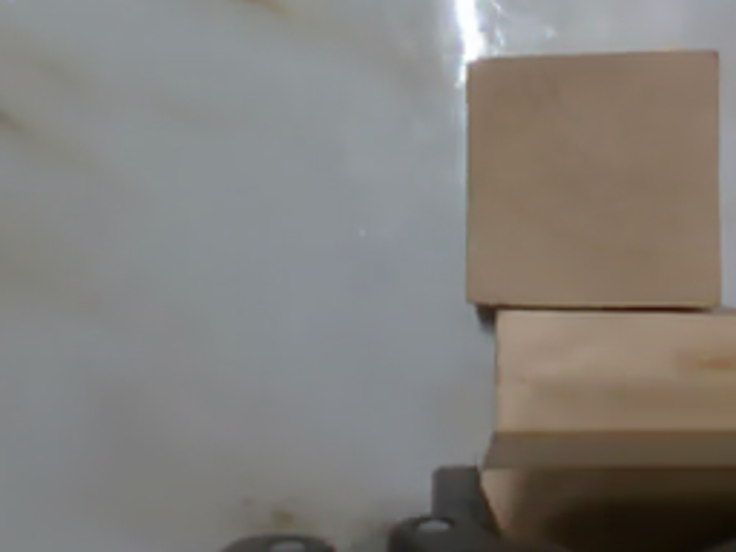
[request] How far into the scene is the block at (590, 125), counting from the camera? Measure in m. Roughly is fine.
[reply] 0.25m or so.
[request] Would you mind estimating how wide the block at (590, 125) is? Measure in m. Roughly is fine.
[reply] Something like 0.05m.
